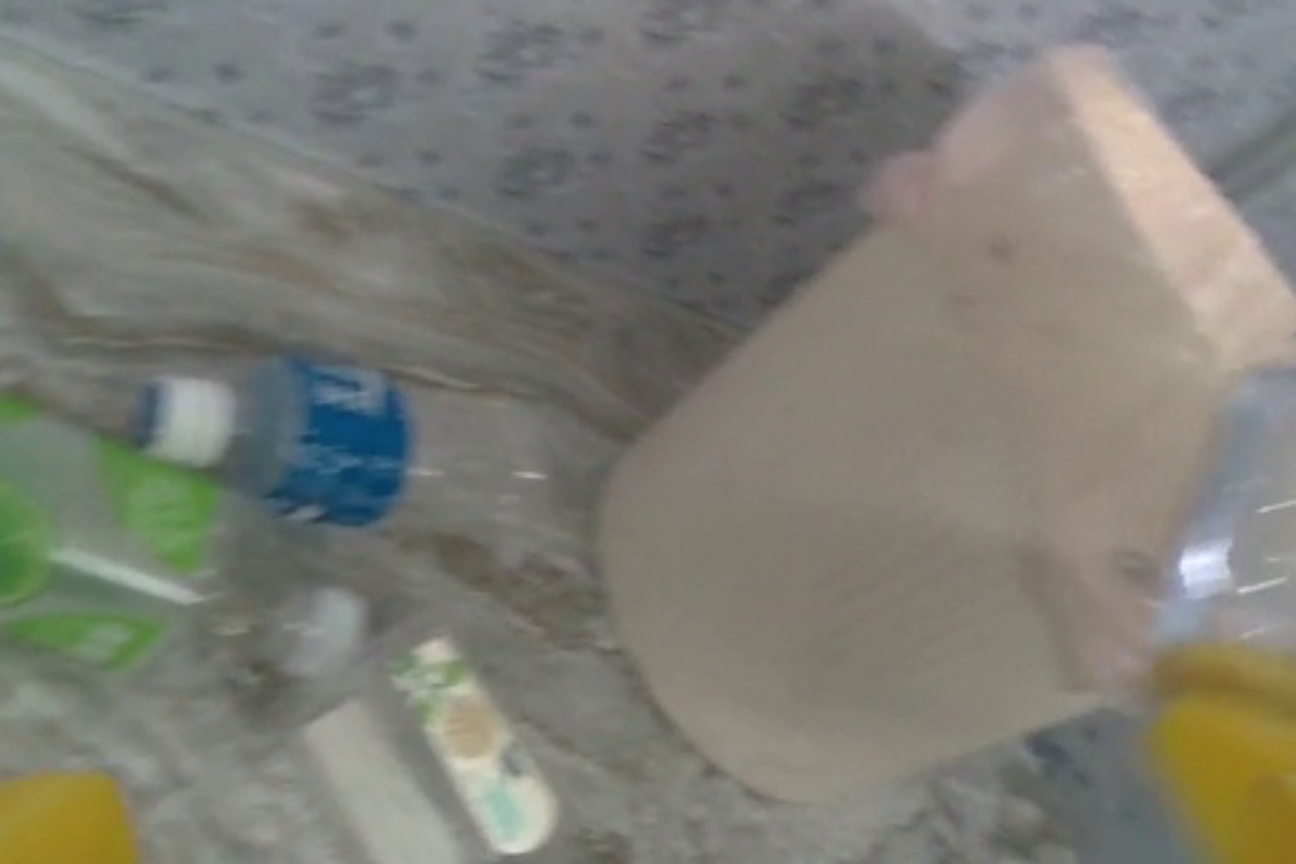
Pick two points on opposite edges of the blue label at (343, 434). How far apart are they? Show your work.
Real size ≈ 5.9 cm
Endpoints: (331, 523), (353, 367)
Size in the image = √((353 - 331)² + (523 - 367)²) = 158 px
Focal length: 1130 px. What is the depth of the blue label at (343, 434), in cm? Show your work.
Depth = focal length × real size / size in the image = 1130 × 5.9 / 158 = 42.2 cm
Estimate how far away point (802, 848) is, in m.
0.548
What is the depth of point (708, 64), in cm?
61.1
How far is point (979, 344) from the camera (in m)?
0.407
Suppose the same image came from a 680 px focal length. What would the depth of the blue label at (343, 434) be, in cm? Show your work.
Depth = focal length × real size / size in the image = 680 × 5.9 / 158 = 25.4 cm
